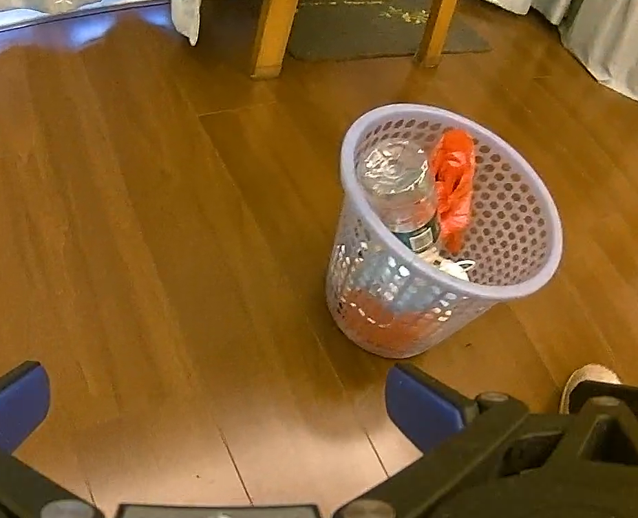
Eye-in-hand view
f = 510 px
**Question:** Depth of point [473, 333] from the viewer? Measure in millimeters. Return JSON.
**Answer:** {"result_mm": 659}

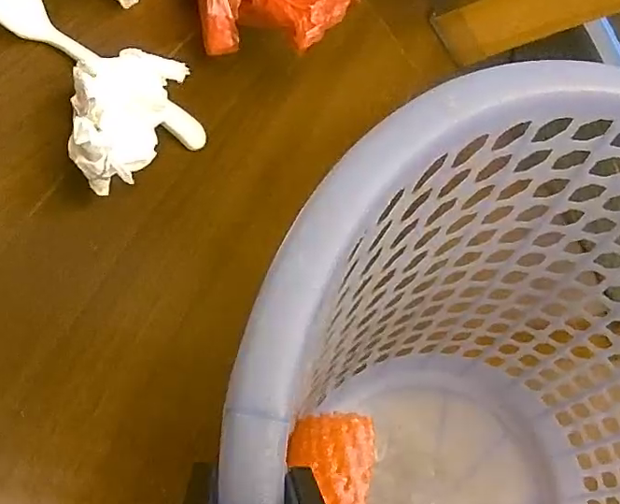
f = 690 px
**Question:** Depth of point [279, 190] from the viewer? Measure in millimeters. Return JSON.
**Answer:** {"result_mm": 365}

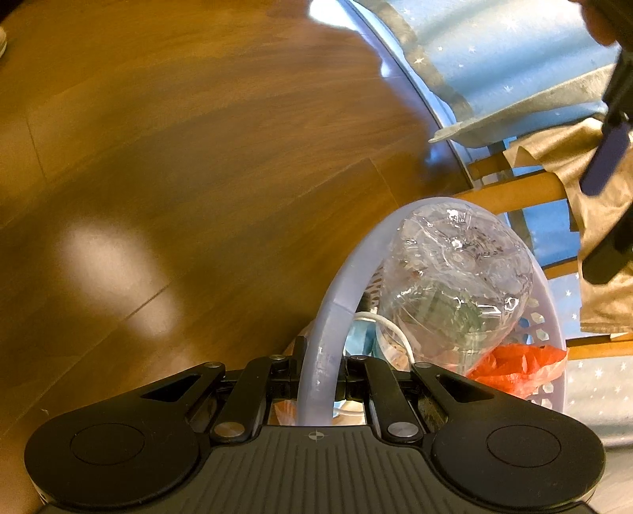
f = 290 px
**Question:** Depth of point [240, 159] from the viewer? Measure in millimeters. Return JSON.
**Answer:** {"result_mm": 301}

